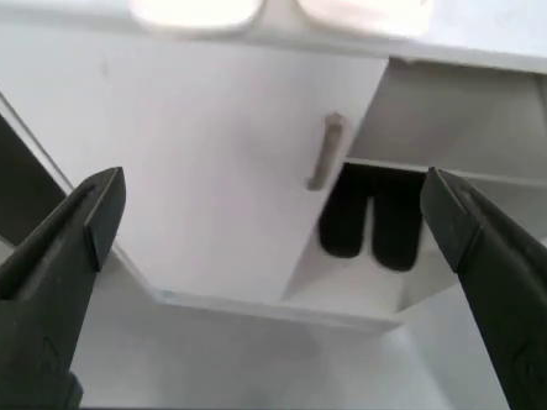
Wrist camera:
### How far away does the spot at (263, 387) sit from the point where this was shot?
85.4 centimetres or so.

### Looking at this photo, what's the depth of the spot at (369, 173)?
The spot at (369, 173) sits about 67.0 centimetres away.

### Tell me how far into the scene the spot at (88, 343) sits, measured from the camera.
Looks like 86.4 centimetres.

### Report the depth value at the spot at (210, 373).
Estimated at 86.0 centimetres.

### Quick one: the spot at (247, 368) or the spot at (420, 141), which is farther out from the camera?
The spot at (247, 368) is further.

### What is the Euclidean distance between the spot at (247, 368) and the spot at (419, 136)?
Around 62.5 centimetres, point to point.

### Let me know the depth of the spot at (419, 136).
That's 48.0 centimetres.

